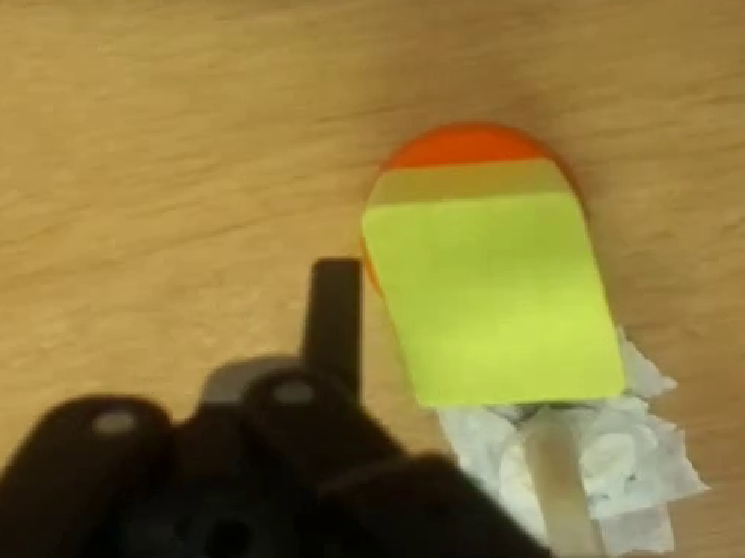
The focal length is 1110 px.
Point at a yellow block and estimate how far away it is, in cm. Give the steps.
Pixel: (477, 228)
Edge pixels: (390, 314), (593, 257)
Size in the image = √((593 - 390)² + (314 - 257)²) = 211 px
True size ≈ 2.7 cm
Depth = focal length × true size / size in the image = 1110 × 2.7 / 211 = 14.2 cm
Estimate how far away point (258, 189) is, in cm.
20.1
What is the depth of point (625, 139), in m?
0.195
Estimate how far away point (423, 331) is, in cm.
14.6
